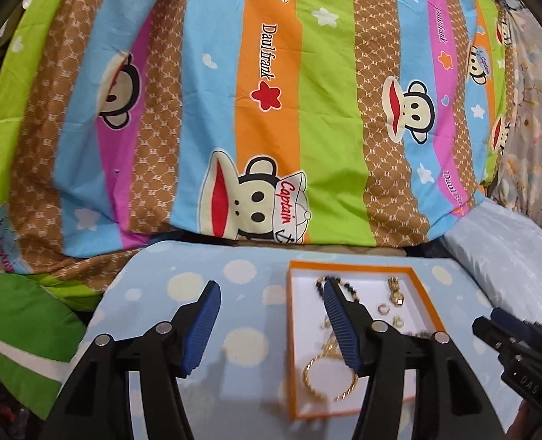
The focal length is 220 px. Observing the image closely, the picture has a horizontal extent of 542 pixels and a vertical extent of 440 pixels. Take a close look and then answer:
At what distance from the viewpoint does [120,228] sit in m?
0.412

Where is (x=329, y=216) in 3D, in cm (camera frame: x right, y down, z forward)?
(12.1, -0.7, 45.1)

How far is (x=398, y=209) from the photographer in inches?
16.82

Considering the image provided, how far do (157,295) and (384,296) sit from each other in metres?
0.323

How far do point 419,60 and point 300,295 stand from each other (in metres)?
0.696

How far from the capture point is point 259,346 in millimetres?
218

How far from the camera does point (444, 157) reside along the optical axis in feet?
1.654

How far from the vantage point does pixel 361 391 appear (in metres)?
0.170

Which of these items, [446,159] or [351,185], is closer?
[351,185]

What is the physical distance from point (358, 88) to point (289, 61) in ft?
0.577

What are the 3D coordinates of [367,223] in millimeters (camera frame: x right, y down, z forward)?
(210, 7, 455)

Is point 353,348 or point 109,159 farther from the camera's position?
point 109,159

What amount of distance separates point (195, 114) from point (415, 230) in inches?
19.82

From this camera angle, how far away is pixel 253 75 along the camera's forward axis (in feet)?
1.245

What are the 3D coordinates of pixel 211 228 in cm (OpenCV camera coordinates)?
(-10.9, 1.5, 40.4)

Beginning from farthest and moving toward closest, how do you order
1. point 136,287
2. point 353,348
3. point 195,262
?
point 195,262 > point 136,287 > point 353,348

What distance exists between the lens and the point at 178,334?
7.2 centimetres

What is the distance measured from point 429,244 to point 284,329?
0.416 metres

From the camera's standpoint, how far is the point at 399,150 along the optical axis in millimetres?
475

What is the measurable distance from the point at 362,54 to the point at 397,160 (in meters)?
0.285

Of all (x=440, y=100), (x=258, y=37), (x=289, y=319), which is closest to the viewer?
(x=289, y=319)

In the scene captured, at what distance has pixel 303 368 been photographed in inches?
7.76

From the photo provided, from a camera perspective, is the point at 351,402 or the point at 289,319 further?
the point at 289,319
